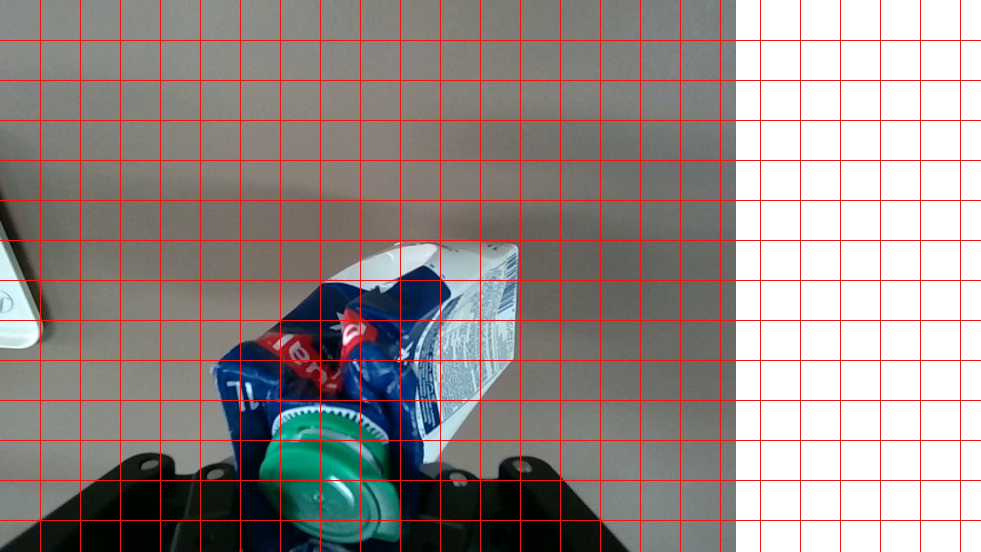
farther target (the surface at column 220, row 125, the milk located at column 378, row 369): The surface at column 220, row 125
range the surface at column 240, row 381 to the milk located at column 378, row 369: 3.2 cm
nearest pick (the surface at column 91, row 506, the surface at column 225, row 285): The surface at column 91, row 506
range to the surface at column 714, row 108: 30.8 cm
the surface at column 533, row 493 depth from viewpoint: 10.4 cm
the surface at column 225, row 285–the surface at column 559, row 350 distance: 31.7 cm
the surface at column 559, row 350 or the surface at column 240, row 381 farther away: The surface at column 559, row 350
